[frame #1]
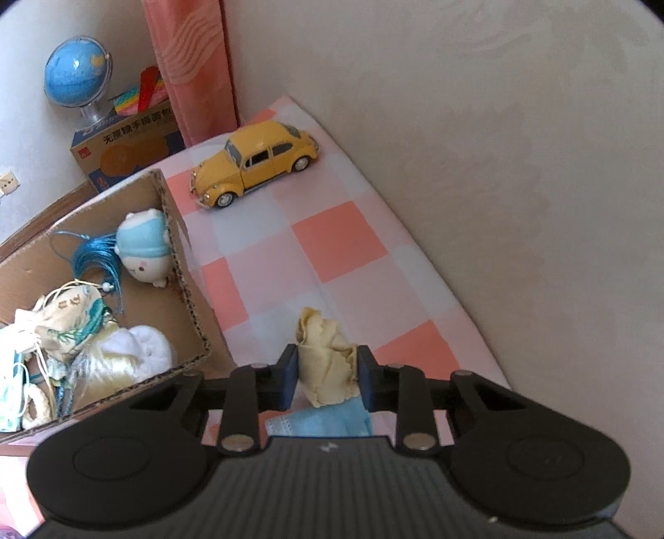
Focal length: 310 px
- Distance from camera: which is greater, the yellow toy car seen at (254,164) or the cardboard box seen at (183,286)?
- The yellow toy car sits farther back.
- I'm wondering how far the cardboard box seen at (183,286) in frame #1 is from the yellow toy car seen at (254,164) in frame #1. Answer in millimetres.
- I'd say 134mm.
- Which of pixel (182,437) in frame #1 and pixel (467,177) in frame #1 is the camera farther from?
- Probably pixel (467,177) in frame #1.
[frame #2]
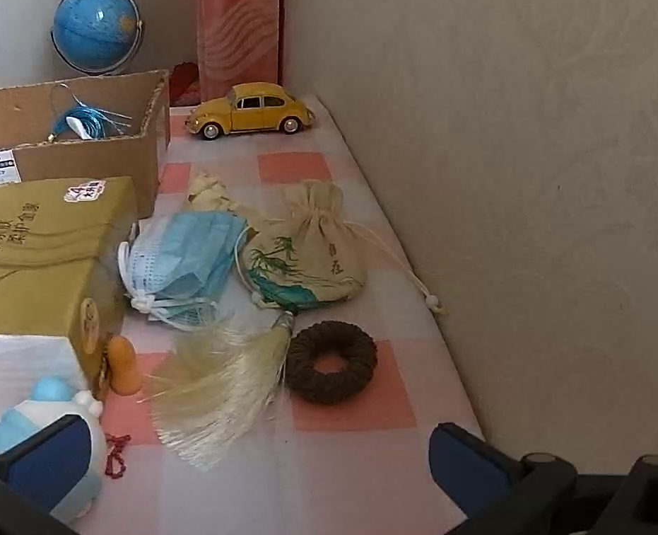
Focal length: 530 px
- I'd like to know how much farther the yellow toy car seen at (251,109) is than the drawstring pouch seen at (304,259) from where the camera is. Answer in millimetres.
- 169mm more distance.
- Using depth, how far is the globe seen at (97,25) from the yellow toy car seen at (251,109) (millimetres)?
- Best guess: 732mm.
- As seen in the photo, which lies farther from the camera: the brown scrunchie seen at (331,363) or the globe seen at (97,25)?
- It would be the globe.
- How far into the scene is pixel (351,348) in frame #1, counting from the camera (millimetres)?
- That's 142mm.
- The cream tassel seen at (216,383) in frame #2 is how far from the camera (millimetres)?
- About 230mm.
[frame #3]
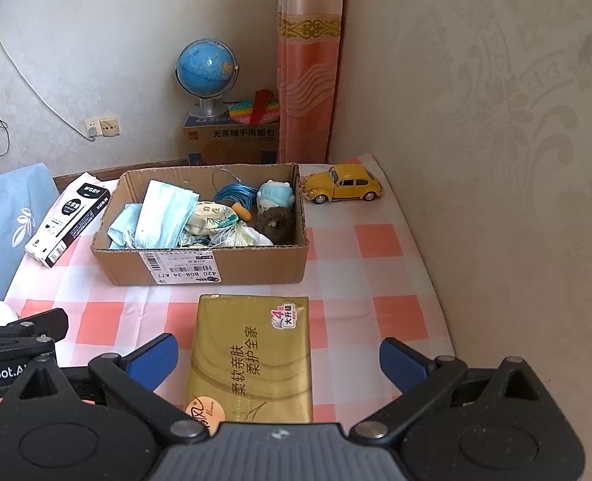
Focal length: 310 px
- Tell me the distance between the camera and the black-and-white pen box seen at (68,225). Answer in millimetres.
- Its depth is about 366mm.
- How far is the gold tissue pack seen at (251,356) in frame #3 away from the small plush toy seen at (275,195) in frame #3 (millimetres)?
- I'd say 200mm.
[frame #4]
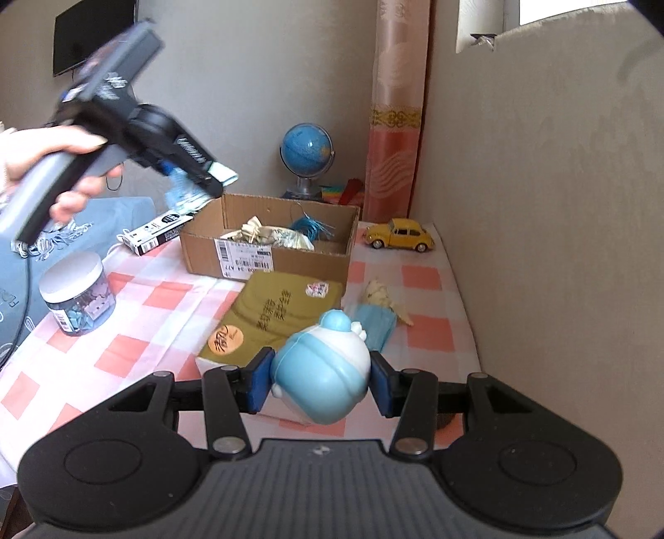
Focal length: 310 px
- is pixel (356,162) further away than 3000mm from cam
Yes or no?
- No
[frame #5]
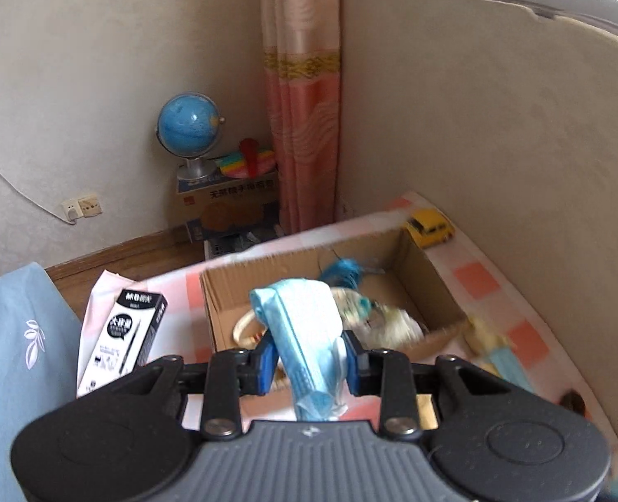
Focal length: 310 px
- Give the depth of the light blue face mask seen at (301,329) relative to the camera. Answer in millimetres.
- It's about 121mm away.
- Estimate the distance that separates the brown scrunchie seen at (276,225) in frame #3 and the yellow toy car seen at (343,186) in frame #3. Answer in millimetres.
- Close to 129mm.
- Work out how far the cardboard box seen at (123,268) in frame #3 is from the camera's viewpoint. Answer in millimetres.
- Close to 296mm.
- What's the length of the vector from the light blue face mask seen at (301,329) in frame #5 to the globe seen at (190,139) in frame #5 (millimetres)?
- About 871mm apart.
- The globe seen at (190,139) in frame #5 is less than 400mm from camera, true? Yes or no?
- No
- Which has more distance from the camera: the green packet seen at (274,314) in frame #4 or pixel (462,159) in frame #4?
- Looks like pixel (462,159) in frame #4.
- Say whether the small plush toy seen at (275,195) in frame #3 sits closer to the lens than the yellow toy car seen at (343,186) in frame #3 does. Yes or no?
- Yes
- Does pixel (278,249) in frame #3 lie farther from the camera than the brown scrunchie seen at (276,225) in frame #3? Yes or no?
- No
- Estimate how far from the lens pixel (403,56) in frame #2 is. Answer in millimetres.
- It's 323mm away.
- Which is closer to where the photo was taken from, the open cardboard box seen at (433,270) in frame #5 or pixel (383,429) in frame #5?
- pixel (383,429) in frame #5
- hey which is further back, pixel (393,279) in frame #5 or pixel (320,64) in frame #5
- Pixel (320,64) in frame #5, I'd say.
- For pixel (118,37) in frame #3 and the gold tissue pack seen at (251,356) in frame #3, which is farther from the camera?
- Farther: pixel (118,37) in frame #3
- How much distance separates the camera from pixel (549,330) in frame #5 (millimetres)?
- 301mm or so.
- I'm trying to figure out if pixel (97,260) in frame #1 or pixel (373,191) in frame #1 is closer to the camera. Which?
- Pixel (97,260) in frame #1 is the nearer one.
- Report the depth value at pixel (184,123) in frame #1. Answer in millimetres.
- Pixel (184,123) in frame #1 sits about 578mm away.
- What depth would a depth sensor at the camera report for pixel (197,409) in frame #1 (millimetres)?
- The camera is 77mm from pixel (197,409) in frame #1.
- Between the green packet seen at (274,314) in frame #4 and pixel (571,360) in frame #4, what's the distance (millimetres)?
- Close to 239mm.
